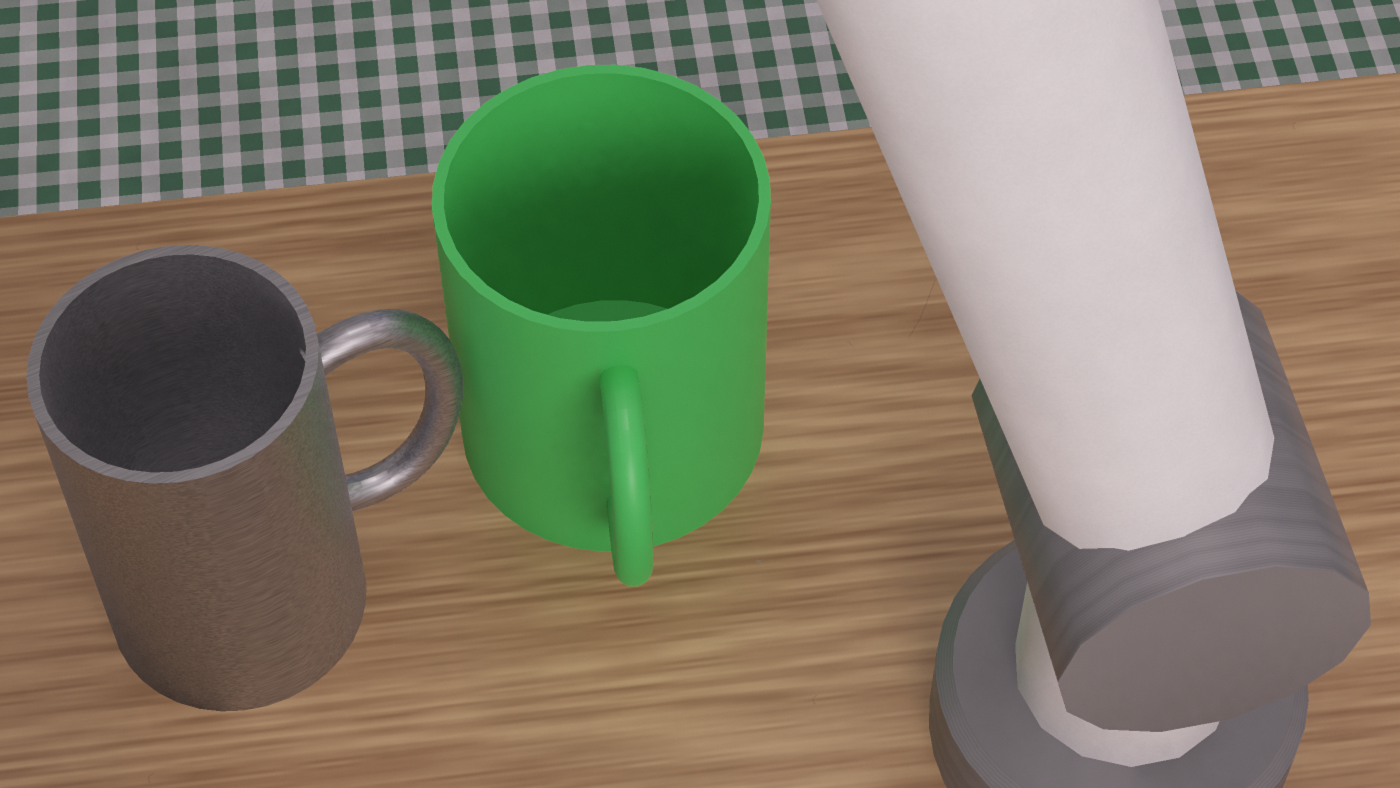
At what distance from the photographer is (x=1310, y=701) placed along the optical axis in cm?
73.5

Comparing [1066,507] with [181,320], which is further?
[181,320]

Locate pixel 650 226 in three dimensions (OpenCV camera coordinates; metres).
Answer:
(-0.014, -0.047, 0.773)

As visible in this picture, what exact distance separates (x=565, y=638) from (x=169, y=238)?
0.18 metres

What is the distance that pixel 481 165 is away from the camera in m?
0.73

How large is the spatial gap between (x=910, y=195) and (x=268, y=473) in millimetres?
215

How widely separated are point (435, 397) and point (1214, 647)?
0.22m

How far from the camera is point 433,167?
1.86 metres

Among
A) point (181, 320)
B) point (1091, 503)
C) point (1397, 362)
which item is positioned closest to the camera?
point (1091, 503)

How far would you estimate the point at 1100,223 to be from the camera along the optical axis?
0.49 metres

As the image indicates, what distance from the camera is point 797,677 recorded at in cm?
74.0

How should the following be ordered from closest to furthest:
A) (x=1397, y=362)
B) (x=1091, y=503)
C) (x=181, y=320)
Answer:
(x=1091, y=503)
(x=181, y=320)
(x=1397, y=362)

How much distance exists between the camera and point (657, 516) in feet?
2.46

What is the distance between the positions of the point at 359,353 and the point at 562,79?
0.09m

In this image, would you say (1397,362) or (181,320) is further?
(1397,362)

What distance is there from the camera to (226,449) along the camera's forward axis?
2.460 feet

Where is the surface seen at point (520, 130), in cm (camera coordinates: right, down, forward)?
(-4.7, -6.9, 73.0)

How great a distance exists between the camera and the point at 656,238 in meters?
0.78

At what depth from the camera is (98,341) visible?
27.12 inches

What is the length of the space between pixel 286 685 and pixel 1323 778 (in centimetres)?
27.3

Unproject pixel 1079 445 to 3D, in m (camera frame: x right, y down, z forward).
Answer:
(0.077, 0.010, 0.559)

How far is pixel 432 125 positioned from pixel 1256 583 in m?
1.34

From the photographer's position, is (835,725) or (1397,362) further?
(1397,362)
